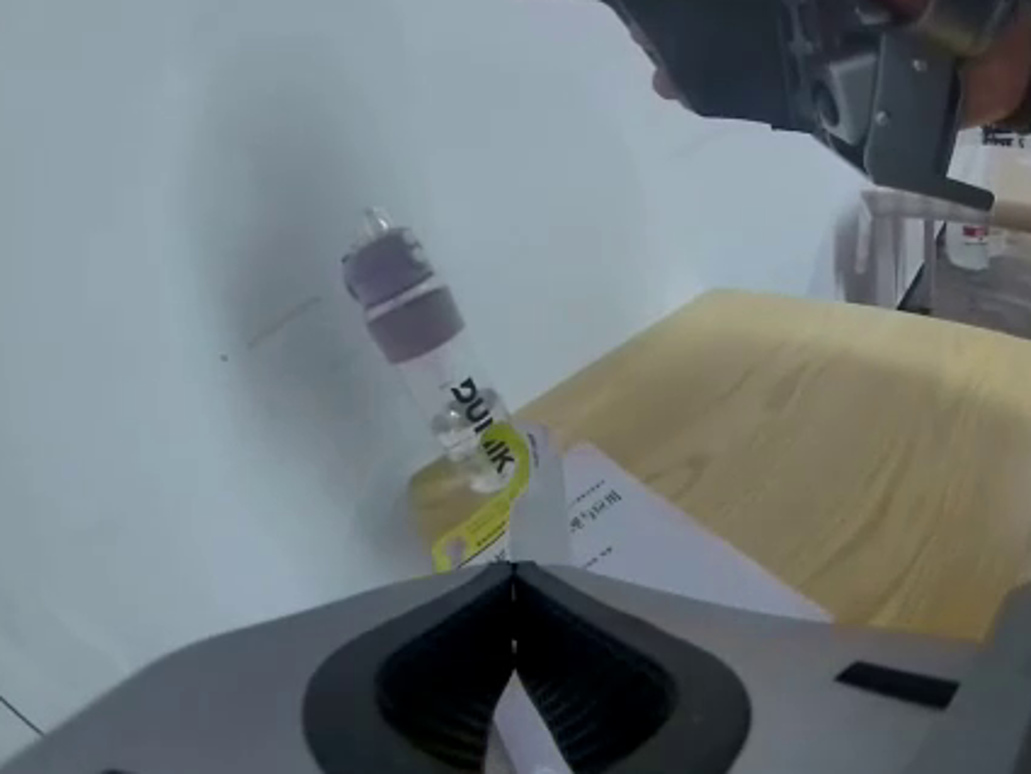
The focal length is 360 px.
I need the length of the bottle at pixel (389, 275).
Around 0.275 metres
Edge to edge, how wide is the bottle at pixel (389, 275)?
Around 0.067 metres
